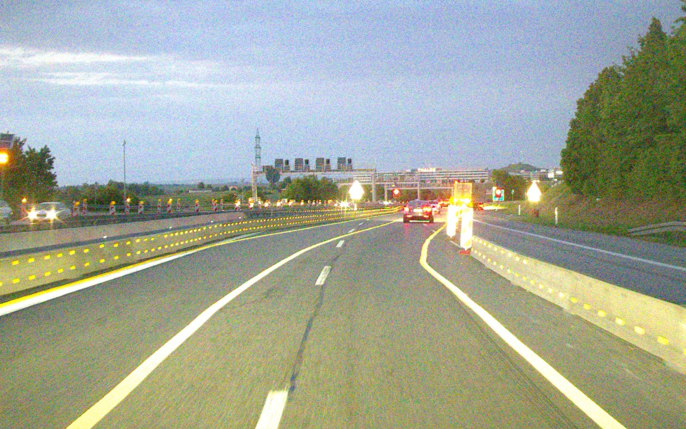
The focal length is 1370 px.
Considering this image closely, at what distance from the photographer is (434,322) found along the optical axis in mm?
16560

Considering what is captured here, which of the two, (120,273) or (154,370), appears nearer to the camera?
(154,370)

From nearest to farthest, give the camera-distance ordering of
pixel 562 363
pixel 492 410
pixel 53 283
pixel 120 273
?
pixel 492 410, pixel 562 363, pixel 53 283, pixel 120 273

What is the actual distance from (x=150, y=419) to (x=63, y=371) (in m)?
2.74

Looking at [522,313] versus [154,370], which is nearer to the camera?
[154,370]

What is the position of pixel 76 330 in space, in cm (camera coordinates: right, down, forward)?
(-295, 127, 1522)

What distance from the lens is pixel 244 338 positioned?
14.5 metres

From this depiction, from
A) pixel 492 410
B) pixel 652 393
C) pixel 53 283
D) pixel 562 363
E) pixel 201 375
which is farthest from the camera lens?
pixel 53 283

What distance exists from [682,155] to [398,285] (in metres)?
51.8

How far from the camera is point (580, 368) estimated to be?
1231cm

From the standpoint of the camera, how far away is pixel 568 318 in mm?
17399

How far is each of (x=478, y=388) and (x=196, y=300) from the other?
9064 millimetres

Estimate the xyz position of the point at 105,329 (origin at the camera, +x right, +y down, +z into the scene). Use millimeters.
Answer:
(-2644, 1276, 15358)

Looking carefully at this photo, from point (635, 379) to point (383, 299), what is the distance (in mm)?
8846

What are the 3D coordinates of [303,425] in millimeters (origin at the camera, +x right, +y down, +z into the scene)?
(-259, 1380, 9086)

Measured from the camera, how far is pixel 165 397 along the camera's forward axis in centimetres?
1024

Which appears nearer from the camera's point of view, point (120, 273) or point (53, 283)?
point (53, 283)

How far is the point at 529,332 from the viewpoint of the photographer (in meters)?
15.6

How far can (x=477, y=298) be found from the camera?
68.0ft

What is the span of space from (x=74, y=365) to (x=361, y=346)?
308 cm

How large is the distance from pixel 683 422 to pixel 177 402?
3570mm

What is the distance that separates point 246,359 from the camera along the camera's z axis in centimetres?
1275

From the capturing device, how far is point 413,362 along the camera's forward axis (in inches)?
496
